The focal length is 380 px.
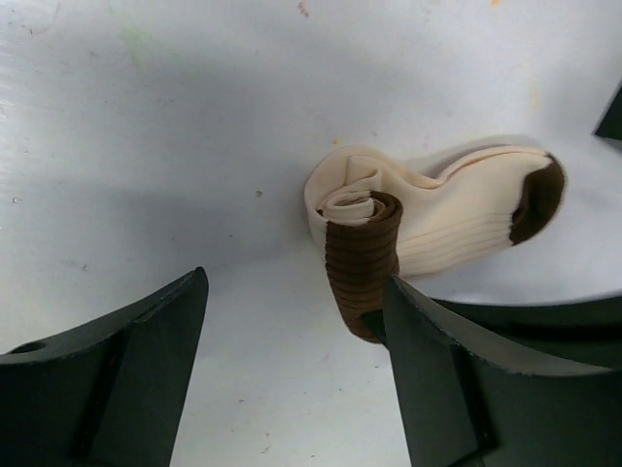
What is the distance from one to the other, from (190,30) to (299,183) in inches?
2.99

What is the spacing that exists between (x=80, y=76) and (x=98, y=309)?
0.091 metres

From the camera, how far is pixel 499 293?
12.23 inches

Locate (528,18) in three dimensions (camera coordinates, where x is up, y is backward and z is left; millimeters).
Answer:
(117, -202, -118)

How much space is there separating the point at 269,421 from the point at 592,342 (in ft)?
0.598

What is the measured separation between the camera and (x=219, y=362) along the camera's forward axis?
20.1cm

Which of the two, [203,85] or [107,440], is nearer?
[107,440]

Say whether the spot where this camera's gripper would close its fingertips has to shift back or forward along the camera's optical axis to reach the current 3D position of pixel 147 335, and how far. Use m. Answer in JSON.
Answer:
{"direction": "back", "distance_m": 0.054}

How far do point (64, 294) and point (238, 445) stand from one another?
14.8cm

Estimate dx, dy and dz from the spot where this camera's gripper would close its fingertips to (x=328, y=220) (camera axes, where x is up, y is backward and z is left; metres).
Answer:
(0.025, -0.021, -0.015)

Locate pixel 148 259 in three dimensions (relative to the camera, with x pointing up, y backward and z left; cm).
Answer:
(-1.0, -15.9, 6.8)

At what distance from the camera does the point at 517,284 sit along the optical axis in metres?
0.318

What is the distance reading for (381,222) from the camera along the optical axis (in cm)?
16.6

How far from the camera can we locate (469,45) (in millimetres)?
191

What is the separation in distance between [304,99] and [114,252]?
0.101 metres

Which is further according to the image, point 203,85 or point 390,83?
point 390,83

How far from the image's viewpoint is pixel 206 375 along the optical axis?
201 millimetres

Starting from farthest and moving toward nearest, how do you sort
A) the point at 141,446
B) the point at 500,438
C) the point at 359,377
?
the point at 359,377 → the point at 141,446 → the point at 500,438

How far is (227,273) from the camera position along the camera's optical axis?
181mm

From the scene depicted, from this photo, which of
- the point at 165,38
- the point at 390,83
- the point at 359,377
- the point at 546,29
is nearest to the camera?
the point at 165,38

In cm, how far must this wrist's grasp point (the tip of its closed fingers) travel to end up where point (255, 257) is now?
4.1

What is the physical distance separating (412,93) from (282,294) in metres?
0.121

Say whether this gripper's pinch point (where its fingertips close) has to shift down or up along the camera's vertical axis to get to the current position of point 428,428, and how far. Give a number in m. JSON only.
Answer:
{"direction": "down", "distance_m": 0.030}

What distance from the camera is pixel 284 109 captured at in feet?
0.524

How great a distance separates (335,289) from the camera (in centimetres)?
18.6

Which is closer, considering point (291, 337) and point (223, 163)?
point (223, 163)

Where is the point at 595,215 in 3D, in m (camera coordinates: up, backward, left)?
(0.018, -0.333, -0.253)
